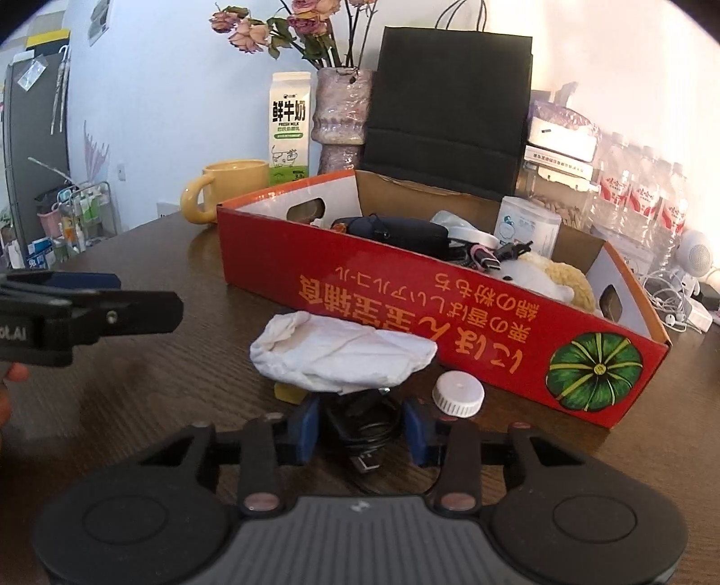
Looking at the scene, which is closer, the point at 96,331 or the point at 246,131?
the point at 96,331

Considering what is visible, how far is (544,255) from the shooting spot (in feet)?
0.967

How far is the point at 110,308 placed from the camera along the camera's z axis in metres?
0.097

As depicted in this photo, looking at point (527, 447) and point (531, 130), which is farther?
point (531, 130)

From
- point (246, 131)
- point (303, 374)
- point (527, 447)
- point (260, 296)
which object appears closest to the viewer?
point (527, 447)

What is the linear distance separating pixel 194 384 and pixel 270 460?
138 millimetres

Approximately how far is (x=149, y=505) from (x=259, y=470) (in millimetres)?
26

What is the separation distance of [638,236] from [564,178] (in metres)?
0.200

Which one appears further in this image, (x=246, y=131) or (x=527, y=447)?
(x=246, y=131)

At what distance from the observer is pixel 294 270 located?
231mm

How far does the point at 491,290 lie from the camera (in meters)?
0.169

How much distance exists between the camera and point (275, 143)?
529 millimetres

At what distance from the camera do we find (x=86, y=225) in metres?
1.188

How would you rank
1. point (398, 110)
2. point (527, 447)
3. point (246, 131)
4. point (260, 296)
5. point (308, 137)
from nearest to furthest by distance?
1. point (527, 447)
2. point (260, 296)
3. point (398, 110)
4. point (308, 137)
5. point (246, 131)

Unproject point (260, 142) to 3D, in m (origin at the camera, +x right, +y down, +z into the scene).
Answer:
(-0.263, -0.472, 0.749)

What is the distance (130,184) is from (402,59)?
4.533 ft

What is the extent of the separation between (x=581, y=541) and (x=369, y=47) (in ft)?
2.364

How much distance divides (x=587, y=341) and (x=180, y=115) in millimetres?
1227

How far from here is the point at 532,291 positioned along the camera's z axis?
159 millimetres

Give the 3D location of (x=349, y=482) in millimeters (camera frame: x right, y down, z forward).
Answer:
(-6, 72, 141)

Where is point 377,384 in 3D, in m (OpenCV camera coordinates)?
(0.007, 0.025, 0.140)

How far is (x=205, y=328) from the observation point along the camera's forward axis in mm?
229

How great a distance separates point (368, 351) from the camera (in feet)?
0.491
